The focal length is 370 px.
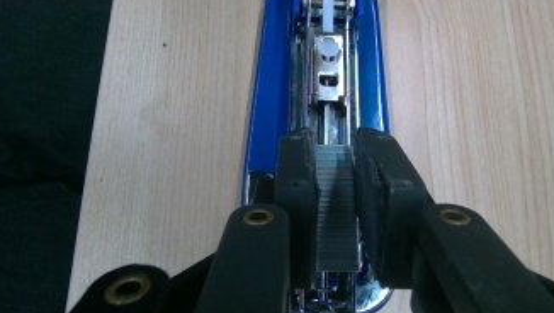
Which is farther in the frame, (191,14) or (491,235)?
(191,14)

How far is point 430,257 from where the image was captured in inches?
2.60

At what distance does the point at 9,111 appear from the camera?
0.22 m

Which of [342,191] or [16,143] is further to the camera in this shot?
[16,143]

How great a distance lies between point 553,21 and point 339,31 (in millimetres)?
119

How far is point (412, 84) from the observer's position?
156 millimetres

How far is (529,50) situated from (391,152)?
0.12 meters

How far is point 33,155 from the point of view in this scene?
236mm

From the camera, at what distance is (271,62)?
147 mm

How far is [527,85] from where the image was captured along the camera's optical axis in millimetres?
155

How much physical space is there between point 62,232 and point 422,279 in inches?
8.19

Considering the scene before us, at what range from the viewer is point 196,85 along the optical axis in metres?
0.16

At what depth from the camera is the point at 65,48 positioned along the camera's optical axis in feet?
0.71

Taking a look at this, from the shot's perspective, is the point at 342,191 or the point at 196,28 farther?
the point at 196,28

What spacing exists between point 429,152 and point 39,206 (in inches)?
8.64

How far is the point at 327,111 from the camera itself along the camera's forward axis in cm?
10.2

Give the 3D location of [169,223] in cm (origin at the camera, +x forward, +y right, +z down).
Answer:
(14.5, -4.1, 2.5)

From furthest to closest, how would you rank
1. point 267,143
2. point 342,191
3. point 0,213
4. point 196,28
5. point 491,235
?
point 0,213 > point 196,28 > point 267,143 > point 342,191 > point 491,235

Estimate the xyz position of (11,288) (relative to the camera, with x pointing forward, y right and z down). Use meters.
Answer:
(0.197, -0.132, 0.066)

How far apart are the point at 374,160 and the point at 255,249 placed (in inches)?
1.36

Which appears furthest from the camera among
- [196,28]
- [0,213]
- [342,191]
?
[0,213]

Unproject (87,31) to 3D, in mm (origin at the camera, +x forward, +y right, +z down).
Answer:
(215, -107, -71)

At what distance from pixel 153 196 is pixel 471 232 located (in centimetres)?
11.7
